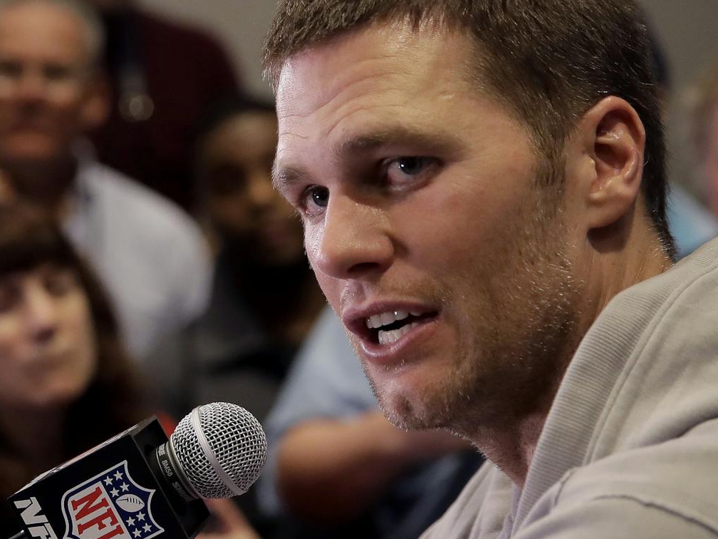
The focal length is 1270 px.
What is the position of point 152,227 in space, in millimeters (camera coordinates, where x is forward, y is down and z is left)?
(3965, -130, 648)

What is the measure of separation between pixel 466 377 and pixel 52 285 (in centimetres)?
168

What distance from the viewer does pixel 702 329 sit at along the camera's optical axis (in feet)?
3.79

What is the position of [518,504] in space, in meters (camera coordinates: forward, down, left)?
(1.30, 0.24, -0.16)

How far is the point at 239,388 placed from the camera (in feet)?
10.6

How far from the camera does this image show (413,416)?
136 centimetres

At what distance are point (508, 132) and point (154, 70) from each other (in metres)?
3.26

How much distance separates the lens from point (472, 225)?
4.39 feet

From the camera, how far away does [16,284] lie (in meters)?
2.77

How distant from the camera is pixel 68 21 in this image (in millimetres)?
3867

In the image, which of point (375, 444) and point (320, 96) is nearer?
point (320, 96)

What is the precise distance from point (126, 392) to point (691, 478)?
1972 mm

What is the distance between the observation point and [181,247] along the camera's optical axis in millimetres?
3994

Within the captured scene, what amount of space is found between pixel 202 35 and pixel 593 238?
3.47m

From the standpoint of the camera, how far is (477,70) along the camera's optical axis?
53.5 inches

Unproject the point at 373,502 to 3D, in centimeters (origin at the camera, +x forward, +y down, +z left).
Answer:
(273, 50, -3)

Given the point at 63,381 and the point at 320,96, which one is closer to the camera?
the point at 320,96

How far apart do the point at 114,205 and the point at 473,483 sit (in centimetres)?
255

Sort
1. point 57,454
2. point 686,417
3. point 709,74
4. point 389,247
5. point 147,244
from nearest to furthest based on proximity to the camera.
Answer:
point 686,417, point 389,247, point 57,454, point 709,74, point 147,244

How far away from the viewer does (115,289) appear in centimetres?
374

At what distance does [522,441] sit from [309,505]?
1.45m

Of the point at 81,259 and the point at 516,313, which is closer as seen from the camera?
the point at 516,313

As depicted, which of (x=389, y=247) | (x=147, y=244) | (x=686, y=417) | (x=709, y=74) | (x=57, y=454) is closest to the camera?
(x=686, y=417)
